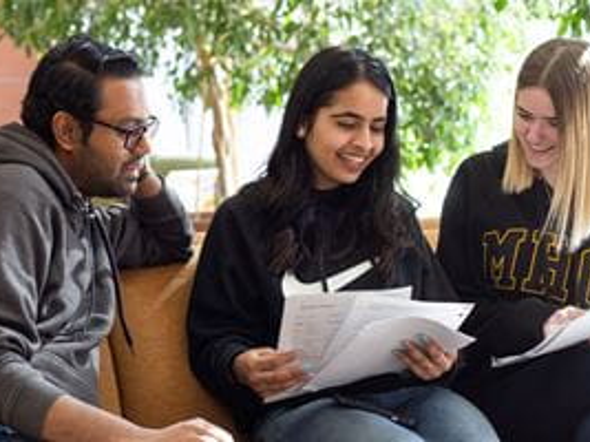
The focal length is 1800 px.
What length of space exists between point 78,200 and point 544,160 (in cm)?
92

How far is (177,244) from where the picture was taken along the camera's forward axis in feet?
10.0

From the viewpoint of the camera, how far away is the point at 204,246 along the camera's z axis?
2985mm

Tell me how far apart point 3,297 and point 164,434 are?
305 millimetres

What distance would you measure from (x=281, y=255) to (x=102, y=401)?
37cm

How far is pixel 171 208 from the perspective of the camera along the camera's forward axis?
3.03m

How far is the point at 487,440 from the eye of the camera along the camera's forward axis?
9.33ft

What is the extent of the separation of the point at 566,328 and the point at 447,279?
13.1 inches

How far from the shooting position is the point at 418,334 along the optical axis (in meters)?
2.78

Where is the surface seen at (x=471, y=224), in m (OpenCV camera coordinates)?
(0.32, 0.01, 3.25)

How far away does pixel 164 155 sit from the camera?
6292 mm

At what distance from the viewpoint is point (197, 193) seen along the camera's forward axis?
19.7 feet

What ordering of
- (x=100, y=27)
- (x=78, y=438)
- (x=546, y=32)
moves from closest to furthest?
1. (x=78, y=438)
2. (x=100, y=27)
3. (x=546, y=32)

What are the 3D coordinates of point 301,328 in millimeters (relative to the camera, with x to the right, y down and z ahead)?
(10, 162, 2718)

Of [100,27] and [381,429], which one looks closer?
[381,429]

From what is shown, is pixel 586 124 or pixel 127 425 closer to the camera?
pixel 127 425

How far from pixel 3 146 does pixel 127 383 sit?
534 mm

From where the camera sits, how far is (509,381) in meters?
3.07

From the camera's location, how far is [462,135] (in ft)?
17.0

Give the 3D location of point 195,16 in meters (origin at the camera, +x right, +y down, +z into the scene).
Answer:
(-0.27, -0.55, 4.85)

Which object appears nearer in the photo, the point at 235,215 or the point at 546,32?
the point at 235,215

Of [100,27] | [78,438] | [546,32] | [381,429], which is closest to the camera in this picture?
[78,438]

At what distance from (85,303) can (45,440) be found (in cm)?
38
